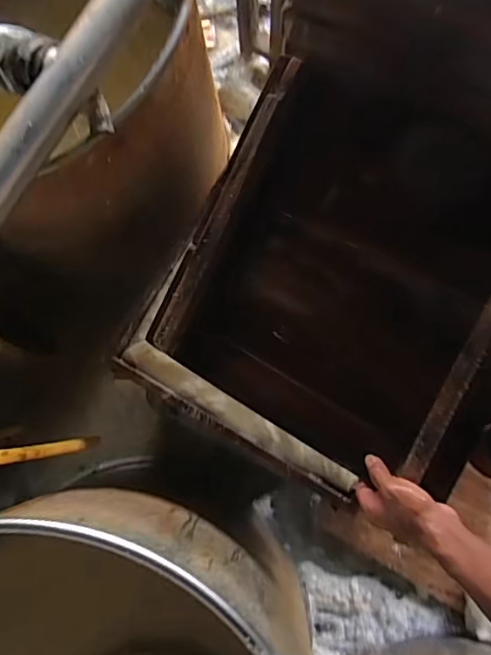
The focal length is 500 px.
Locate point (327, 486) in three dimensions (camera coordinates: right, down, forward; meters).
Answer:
(0.144, 0.270, 0.887)

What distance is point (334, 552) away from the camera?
1321 mm

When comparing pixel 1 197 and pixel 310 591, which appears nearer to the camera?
pixel 1 197

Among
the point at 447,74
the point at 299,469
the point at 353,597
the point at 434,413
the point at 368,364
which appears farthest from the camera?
the point at 353,597

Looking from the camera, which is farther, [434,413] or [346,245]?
[346,245]

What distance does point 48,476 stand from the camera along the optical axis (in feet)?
4.40

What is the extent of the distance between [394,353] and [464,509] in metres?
0.90

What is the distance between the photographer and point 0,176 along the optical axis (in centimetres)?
65.2

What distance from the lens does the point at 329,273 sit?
2.149 feet

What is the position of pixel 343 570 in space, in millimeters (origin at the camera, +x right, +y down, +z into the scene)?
(252, 608, 1317)

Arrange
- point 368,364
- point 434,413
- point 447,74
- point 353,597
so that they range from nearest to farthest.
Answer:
point 434,413
point 368,364
point 447,74
point 353,597

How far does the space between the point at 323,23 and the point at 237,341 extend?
55.3 cm

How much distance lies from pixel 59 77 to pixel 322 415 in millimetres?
565

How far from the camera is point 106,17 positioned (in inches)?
26.41

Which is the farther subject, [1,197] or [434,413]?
[1,197]

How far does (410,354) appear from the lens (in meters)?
0.61

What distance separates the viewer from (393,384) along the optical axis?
0.62 m

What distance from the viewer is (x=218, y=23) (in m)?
1.53

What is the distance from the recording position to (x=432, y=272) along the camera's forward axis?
1.952 ft

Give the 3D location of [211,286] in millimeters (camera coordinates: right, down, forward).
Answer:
(-45, -59, 702)

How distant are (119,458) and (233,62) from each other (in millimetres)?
1221

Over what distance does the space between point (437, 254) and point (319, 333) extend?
7.13 inches

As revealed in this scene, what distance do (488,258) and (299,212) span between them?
25.6 centimetres
